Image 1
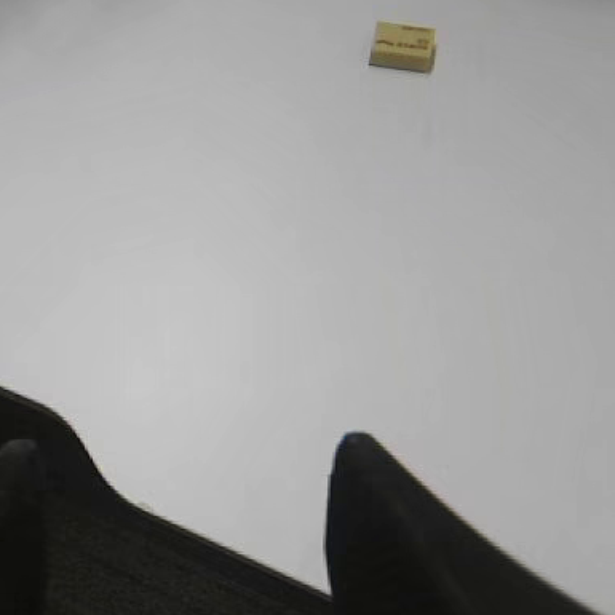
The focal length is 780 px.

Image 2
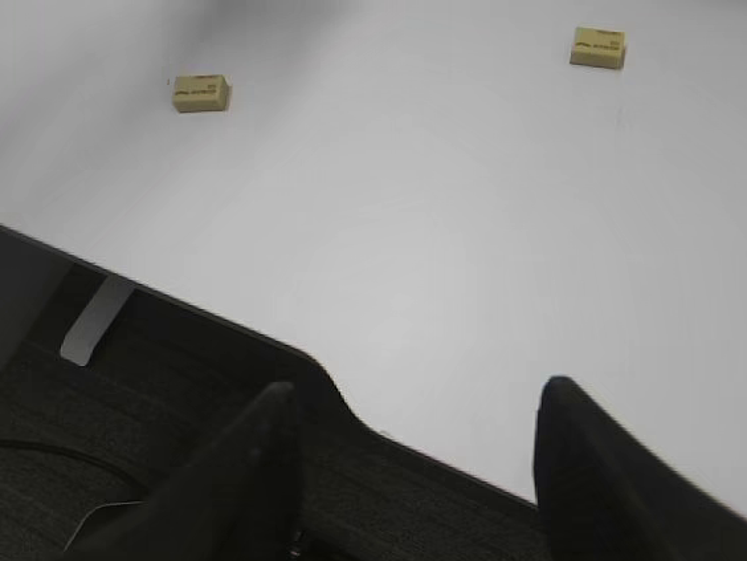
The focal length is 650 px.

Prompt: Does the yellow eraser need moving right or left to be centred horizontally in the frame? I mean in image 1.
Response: Left.

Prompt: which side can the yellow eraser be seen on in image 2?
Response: Right.

